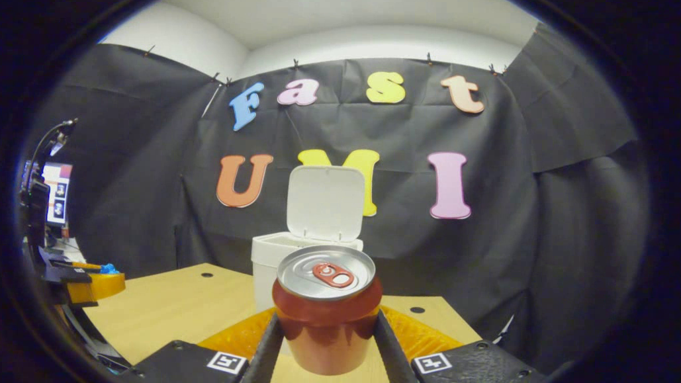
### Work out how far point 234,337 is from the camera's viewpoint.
76 mm

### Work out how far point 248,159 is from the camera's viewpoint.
971 mm

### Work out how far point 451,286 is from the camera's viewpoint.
670 mm

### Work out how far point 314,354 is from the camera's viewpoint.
91 mm

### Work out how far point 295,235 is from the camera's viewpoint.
510 mm

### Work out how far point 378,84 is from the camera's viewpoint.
920 mm

